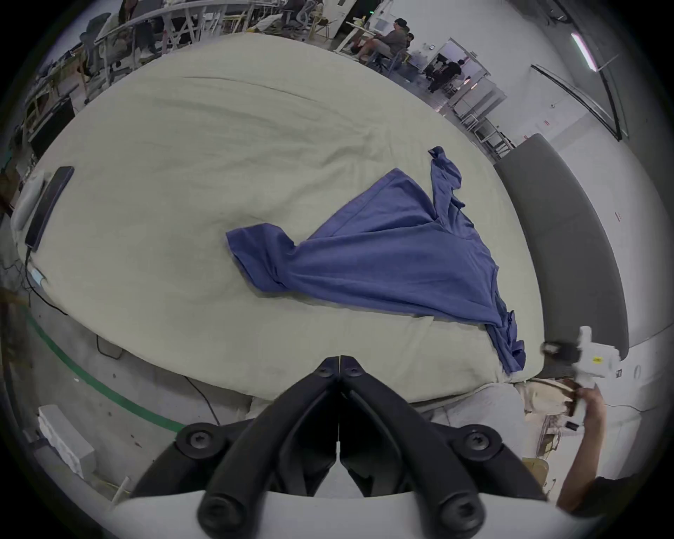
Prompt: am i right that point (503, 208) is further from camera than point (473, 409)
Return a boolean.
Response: True

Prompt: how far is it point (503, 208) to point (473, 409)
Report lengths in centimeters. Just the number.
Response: 94.3

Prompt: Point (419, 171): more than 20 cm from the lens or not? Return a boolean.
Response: True

